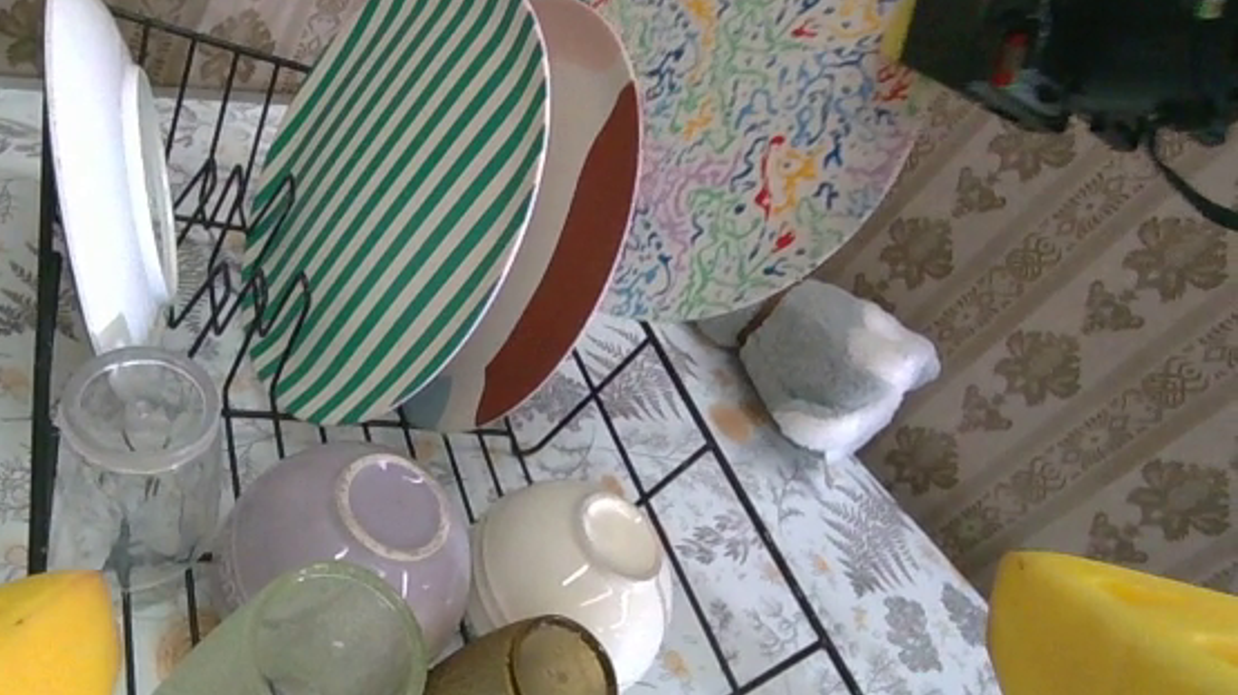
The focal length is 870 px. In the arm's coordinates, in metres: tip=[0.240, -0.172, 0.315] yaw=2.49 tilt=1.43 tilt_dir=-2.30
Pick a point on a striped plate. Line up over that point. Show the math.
Striped plate: at (412, 137)
Spot straight below the gripper: below the picture
Gap right in the picture ≈ -0.001 m
Gap up in the picture ≈ 0.346 m
Picture right, in the arm's axes = (cos(yaw), sin(yaw)) = (cos(2.49), sin(2.49)) = (-0.795, 0.606)
Picture up, in the arm's axes = (-sin(yaw), cos(yaw)) = (-0.606, -0.795)
Move = gap right · picture right + gap up · picture up = -0.001 · (-0.795, 0.606) + 0.346 · (-0.606, -0.795) = (-0.209, -0.276) m
Goal = tip + move = (0.240, -0.172) + (-0.209, -0.276) = (0.031, -0.448) m
Distance to move = √((-0.209)² + (-0.276)²) = 0.346 m
Already lined up (within 0.02 m)? 0.346 ≥ 0.02, so no
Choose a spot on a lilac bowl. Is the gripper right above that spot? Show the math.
Lilac bowl: at (360, 506)
Spot straight below the gripper: below the picture
Gap right in the picture ≈ 0.033 m
Gap up in the picture ≈ 0.183 m
Picture right, in the arm's axes = (cos(yaw), sin(yaw)) = (cos(2.49), sin(2.49)) = (-0.795, 0.606)
Picture up, in the arm's axes = (-sin(yaw), cos(yaw)) = (-0.606, -0.795)
Move = gap right · picture right + gap up · picture up = 0.033 · (-0.795, 0.606) + 0.183 · (-0.606, -0.795) = (-0.137, -0.125) m
Goal = tip + move = (0.240, -0.172) + (-0.137, -0.125) = (0.103, -0.297) m
Distance to move = √((-0.137)² + (-0.125)²) = 0.185 m
Lined up (within 0.02 m)? 0.185 ≥ 0.02, so no
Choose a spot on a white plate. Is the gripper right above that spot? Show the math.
White plate: at (108, 150)
Spot straight below the gripper: below the picture
Gap right in the picture ≈ -0.112 m
Gap up in the picture ≈ 0.251 m
Picture right, in the arm's axes = (cos(yaw), sin(yaw)) = (cos(2.49), sin(2.49)) = (-0.795, 0.606)
Picture up, in the arm's axes = (-sin(yaw), cos(yaw)) = (-0.606, -0.795)
Move = gap right · picture right + gap up · picture up = -0.112 · (-0.795, 0.606) + 0.251 · (-0.606, -0.795) = (-0.063, -0.267) m
Goal = tip + move = (0.240, -0.172) + (-0.063, -0.267) = (0.177, -0.439) m
Distance to move = √((-0.063)² + (-0.267)²) = 0.274 m
Lined up (within 0.02 m)? 0.274 ≥ 0.02, so no
